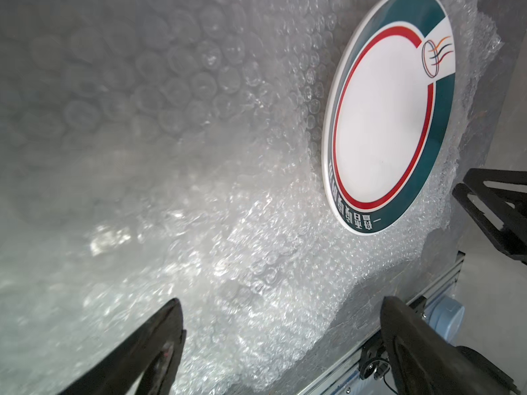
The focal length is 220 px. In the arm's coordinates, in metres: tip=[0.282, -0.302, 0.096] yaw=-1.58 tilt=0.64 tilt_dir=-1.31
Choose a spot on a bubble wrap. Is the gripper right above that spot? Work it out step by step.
Bubble wrap: pixel (145, 106)
Going straight down, the gripper lands at: (220, 240)
Offset right in the picture ≈ -0.030 m
Offset up in the picture ≈ 0.081 m
Picture right, in the arm's axes = (cos(yaw), sin(yaw)) = (cos(-1.58), sin(-1.58)) = (-0.009, -1.000)
Picture up, in the arm's axes = (-sin(yaw), cos(yaw)) = (1.000, -0.009)
Move = offset right × picture right + offset up × picture up = -0.030 × (-0.009, -1.000) + 0.081 × (1.000, -0.009) = (0.081, 0.029) m
New position = tip + move = (0.282, -0.302) + (0.081, 0.029) = (0.363, -0.273) m
Length of the move = √(0.081² + 0.029²) = 0.086 m
Lined up (within 0.02 m)? 0.086 ≥ 0.02, so no
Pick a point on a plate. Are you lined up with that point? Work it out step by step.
Plate: pixel (392, 85)
Going straight down, the gripper lands at: (220, 240)
Offset right in the picture ≈ 0.174 m
Offset up in the picture ≈ 0.100 m
Picture right, in the arm's axes = (cos(yaw), sin(yaw)) = (cos(-1.58), sin(-1.58)) = (-0.009, -1.000)
Picture up, in the arm's axes = (-sin(yaw), cos(yaw)) = (1.000, -0.009)
Move = offset right × picture right + offset up × picture up = 0.174 × (-0.009, -1.000) + 0.100 × (1.000, -0.009) = (0.098, -0.175) m
New position = tip + move = (0.282, -0.302) + (0.098, -0.175) = (0.380, -0.477) m
Length of the move = √(0.098² + (-0.175)²) = 0.201 m
Lined up (within 0.02 m)? 0.201 ≥ 0.02, so no
